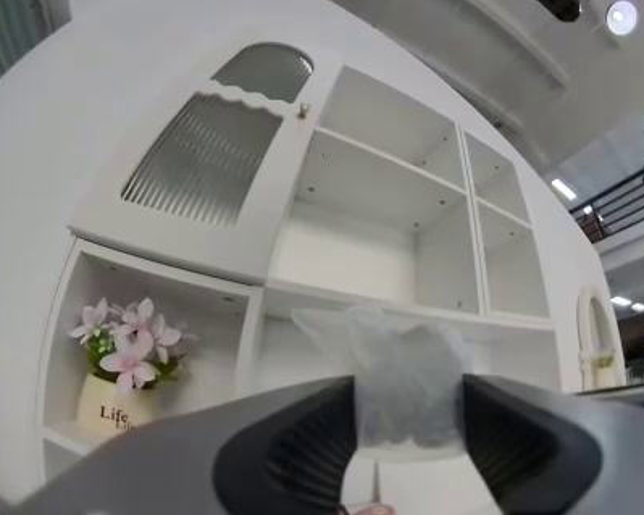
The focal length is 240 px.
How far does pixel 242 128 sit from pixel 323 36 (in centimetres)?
119.9

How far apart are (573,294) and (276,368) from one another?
157.6 cm

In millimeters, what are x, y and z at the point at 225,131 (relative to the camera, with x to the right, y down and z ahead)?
(-174, -209, 400)

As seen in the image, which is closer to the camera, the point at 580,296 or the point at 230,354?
the point at 230,354

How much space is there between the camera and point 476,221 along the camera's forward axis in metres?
0.49

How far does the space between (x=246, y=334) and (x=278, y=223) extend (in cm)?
15.5

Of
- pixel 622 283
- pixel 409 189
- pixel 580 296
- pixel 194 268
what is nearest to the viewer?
pixel 194 268

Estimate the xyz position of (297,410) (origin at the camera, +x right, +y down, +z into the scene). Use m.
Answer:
(-0.009, 0.044, 0.066)

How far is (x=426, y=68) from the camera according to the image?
135.4 cm

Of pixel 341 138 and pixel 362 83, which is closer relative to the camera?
pixel 341 138

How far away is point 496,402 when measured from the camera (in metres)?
0.06

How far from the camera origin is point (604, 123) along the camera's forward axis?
210.8 centimetres

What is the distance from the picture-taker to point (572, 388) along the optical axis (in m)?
0.66

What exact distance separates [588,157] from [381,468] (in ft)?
20.19

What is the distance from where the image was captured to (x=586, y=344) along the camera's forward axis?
735 millimetres

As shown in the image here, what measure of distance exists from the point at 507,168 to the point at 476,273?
58.5cm

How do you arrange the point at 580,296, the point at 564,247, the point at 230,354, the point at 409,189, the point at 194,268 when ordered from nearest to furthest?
the point at 194,268 → the point at 230,354 → the point at 409,189 → the point at 580,296 → the point at 564,247

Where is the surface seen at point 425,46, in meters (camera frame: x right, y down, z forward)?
(1.561, -3.864, 3.274)

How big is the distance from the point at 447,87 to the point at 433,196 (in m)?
1.40

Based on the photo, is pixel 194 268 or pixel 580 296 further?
pixel 580 296

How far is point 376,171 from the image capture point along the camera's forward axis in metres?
0.53

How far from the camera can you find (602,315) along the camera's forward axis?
0.90 meters

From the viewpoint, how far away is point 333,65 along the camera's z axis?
21.44 inches
